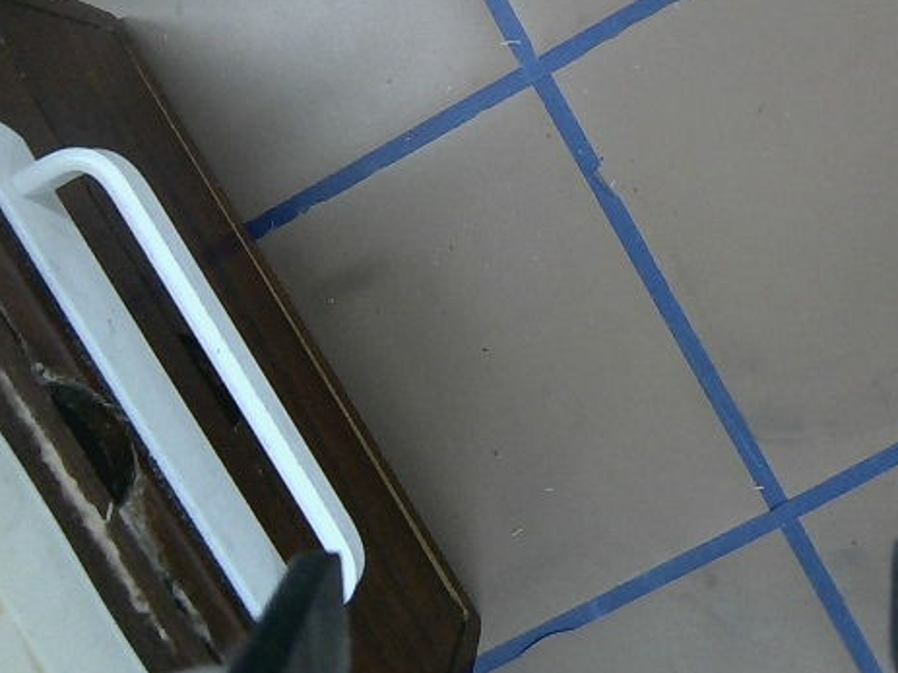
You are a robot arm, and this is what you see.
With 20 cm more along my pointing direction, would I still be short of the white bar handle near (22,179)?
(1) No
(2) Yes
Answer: 1
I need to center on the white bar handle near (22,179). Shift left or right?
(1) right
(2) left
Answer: 2
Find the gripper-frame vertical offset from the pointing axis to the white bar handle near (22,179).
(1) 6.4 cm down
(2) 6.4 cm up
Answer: 2
